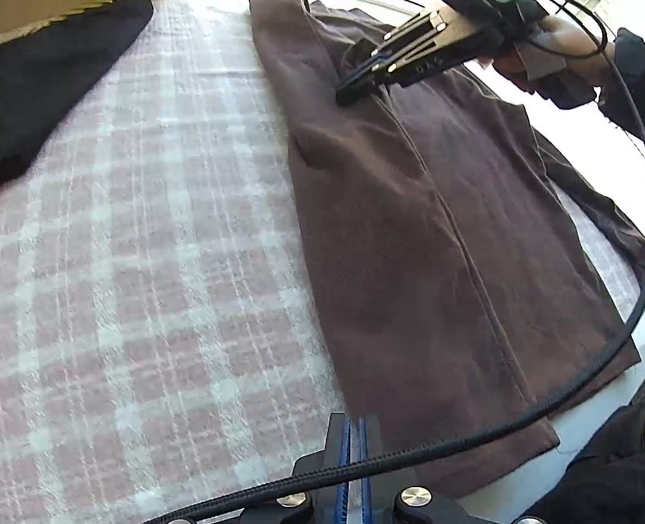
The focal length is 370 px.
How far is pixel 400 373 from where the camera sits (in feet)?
0.575

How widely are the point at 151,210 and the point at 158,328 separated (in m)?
0.071

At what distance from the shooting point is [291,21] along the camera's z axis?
12.76 inches

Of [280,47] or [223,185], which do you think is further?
[280,47]

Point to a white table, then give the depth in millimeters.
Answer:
(493, 495), 161 millimeters

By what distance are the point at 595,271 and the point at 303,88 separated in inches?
13.28

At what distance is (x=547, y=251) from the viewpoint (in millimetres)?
301

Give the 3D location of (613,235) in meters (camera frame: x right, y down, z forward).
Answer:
(0.400, -0.057, 0.391)

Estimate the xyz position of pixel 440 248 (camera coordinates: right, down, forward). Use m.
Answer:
(0.069, -0.009, 0.206)

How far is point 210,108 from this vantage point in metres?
0.242

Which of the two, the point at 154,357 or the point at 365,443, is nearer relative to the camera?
the point at 365,443

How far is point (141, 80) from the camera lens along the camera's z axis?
24.0 centimetres

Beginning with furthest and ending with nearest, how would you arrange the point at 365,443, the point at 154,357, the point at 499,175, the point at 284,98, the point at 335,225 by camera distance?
the point at 499,175 → the point at 284,98 → the point at 335,225 → the point at 154,357 → the point at 365,443

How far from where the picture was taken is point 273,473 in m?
0.138

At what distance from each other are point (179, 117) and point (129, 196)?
0.076m

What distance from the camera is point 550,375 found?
224 millimetres

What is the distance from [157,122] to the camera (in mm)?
221

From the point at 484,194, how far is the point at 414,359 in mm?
203
